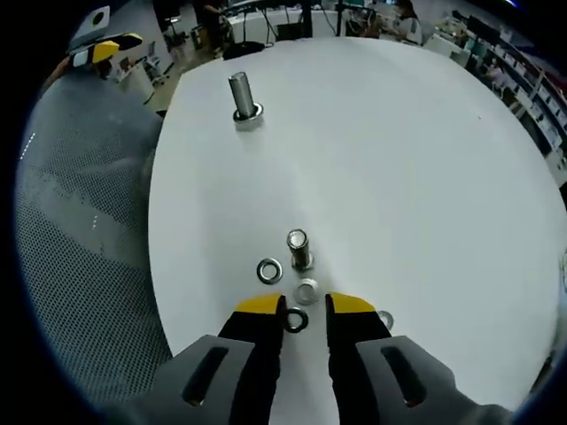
Distance of the small silver washer located at (268, 261) from the lens in centimeters?

14.1

How much jaw opening does the small silver washer located at (268, 261) require in centimeters?

2.0

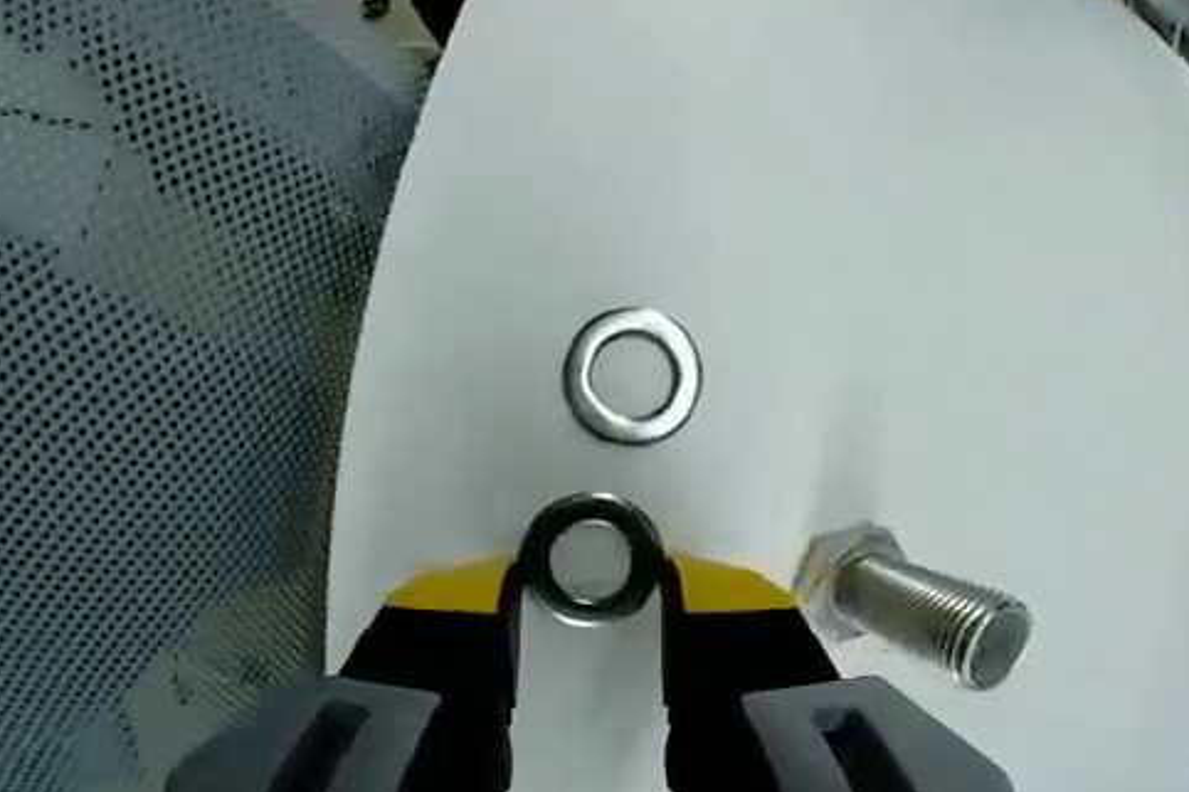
Distance of the washer located at (627, 321) from the lens in centimeters?

14.4

How much jaw opening does the washer located at (627, 321) require in centimeters?

3.8

